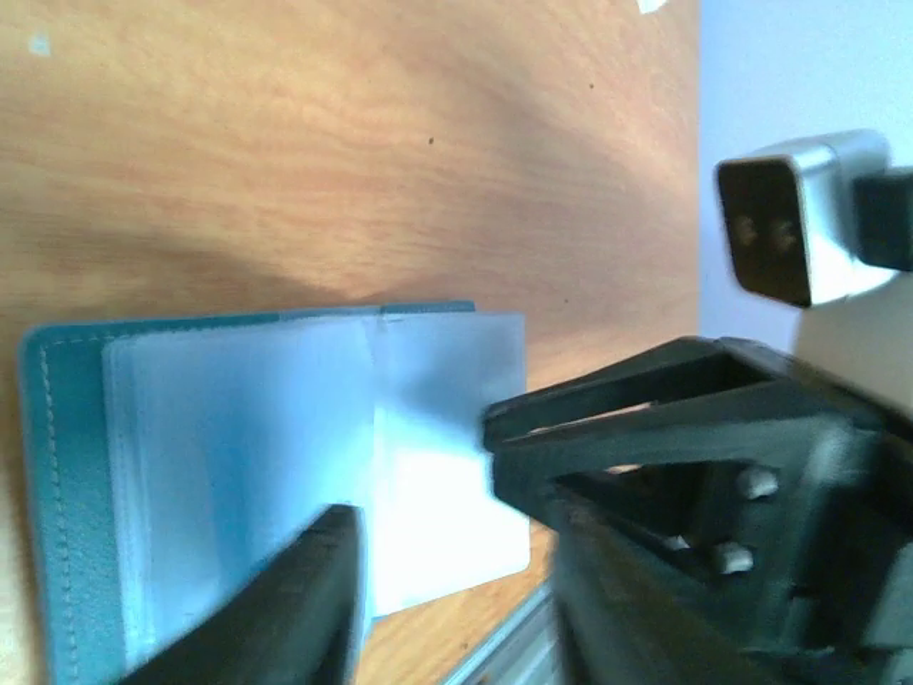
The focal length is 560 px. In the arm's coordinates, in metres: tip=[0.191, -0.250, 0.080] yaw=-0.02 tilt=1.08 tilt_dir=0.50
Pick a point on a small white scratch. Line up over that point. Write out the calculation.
Small white scratch: at (39, 43)
Where the gripper would land: (231, 484)
Offset right in the image ≈ -0.035 m
Offset up in the image ≈ 0.089 m
Image right, in the arm's axes = (cos(yaw), sin(yaw)) = (cos(-0.02), sin(-0.02)) = (1.000, -0.020)
Image up, in the arm's axes = (-sin(yaw), cos(yaw)) = (0.020, 1.000)
Move = offset right × image right + offset up × image up = -0.035 × (1.000, -0.020) + 0.089 × (0.020, 1.000) = (-0.033, 0.090) m
Goal = tip + move = (0.191, -0.250) + (-0.033, 0.090) = (0.158, -0.160) m
Length of the move = √((-0.033)² + 0.090²) = 0.096 m
Lined up to begin with (within 0.02 m)? 0.096 ≥ 0.02, so no
